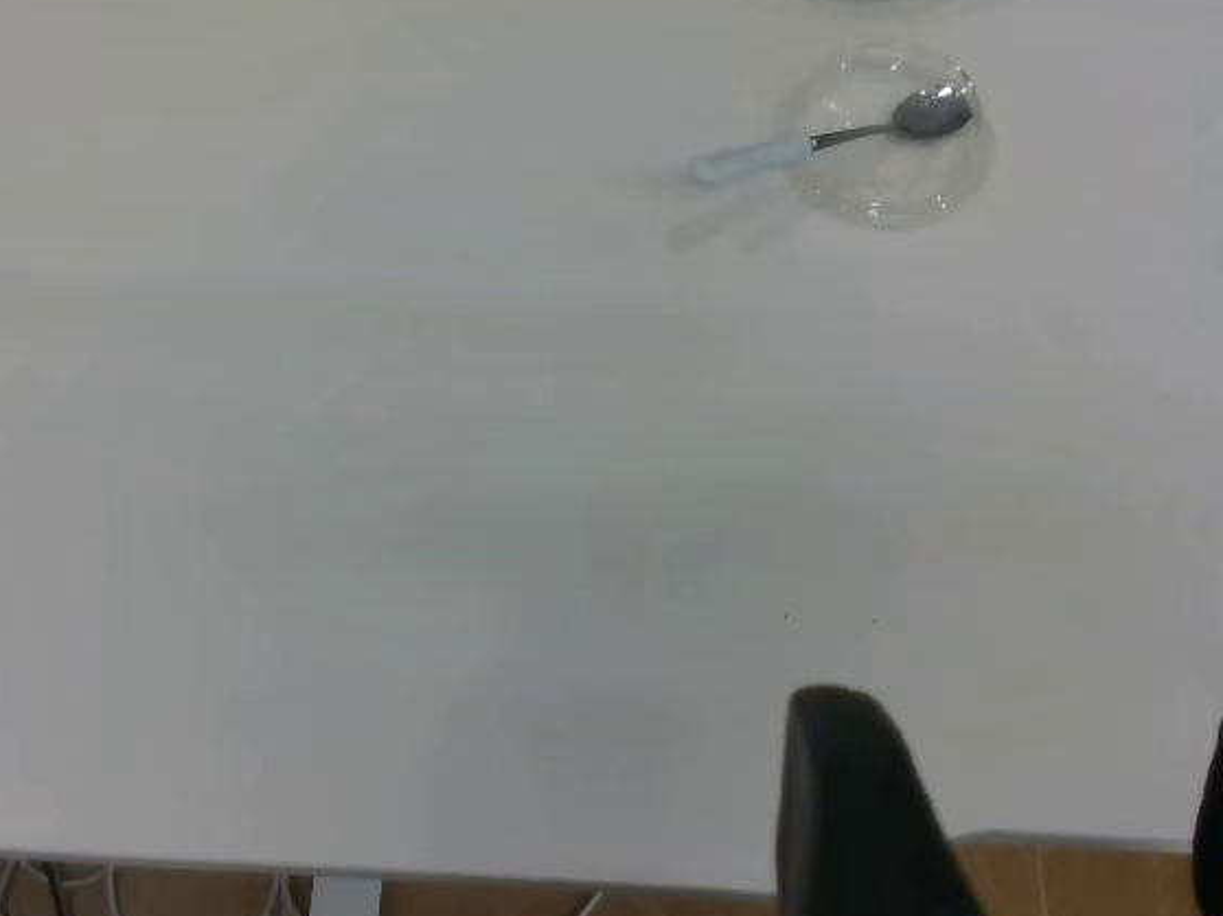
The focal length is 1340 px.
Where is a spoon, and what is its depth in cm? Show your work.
Pixel: (932, 112)
Opposite edges: (689, 167), (970, 105)
Apparent span = √((970 - 689)² + (167 - 105)²) = 288 px
Real span ≈ 12.3 cm
Depth = focal length × real span / apparent span = 1340 × 12.3 / 288 = 57.2 cm
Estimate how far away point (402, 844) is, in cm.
45.1
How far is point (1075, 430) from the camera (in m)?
0.512
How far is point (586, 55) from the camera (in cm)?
59.5
